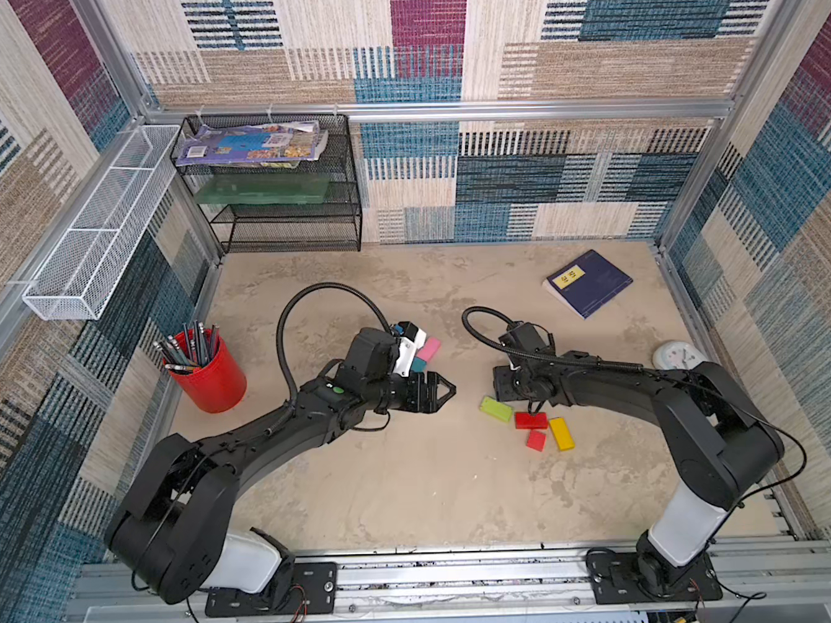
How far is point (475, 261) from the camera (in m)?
1.213
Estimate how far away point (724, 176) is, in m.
1.029
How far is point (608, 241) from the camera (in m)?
1.274
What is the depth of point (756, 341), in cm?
94.8
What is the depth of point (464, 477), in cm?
86.9
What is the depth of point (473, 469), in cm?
87.1
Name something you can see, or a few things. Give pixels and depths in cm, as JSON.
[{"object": "red small block", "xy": [536, 440], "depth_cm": 90.5}, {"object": "black wire shelf rack", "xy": [262, 183], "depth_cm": 103.9}, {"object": "dark blue notebook", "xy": [590, 281], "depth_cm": 114.8}, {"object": "colourful magazine on rack", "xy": [284, 144], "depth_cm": 84.3}, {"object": "yellow block", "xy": [564, 437], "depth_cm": 90.2}, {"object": "green tray in rack", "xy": [283, 189], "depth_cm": 102.9}]
